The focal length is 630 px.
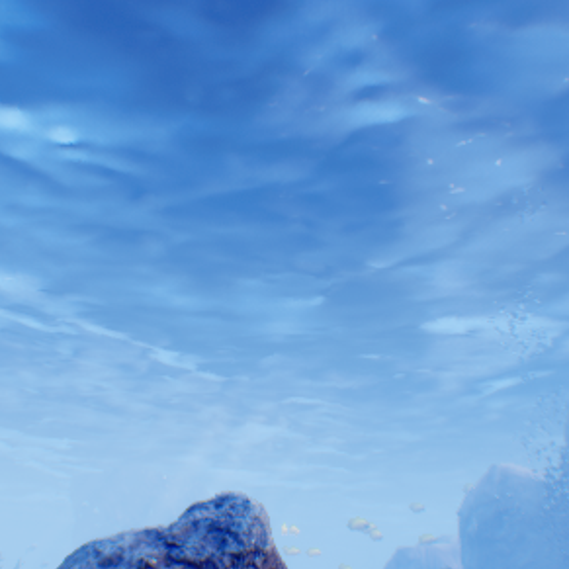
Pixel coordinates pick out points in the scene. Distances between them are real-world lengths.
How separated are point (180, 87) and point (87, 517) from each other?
140ft

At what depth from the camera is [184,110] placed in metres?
12.2

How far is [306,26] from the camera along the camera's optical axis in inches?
409

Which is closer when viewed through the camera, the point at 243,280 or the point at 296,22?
the point at 296,22

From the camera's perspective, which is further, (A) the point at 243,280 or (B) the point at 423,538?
(B) the point at 423,538

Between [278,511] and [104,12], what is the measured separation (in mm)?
61953

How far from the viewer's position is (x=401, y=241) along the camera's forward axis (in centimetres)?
1640

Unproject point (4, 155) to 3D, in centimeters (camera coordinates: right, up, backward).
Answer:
(-615, 281, -1345)

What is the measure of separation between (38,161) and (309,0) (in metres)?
7.12

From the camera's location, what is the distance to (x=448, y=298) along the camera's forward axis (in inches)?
760

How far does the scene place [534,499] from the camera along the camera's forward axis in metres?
18.7

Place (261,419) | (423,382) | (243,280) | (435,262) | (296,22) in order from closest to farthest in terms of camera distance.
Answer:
(296,22), (435,262), (243,280), (423,382), (261,419)

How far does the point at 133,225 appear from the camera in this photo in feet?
52.3

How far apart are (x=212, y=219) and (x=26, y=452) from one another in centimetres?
3365

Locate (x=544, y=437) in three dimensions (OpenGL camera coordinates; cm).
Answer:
(1386, -822, -3416)

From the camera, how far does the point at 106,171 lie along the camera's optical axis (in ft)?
45.6

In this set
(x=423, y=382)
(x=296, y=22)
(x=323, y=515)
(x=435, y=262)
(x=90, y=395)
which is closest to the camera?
(x=296, y=22)

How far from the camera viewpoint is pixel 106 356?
2470 centimetres

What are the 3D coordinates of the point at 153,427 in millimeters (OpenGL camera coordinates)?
(-7443, -8038, -34734)

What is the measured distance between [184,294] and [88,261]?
3.20m

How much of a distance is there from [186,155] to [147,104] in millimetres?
1621

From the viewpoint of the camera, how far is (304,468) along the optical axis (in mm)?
44015

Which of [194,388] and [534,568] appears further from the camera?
[194,388]
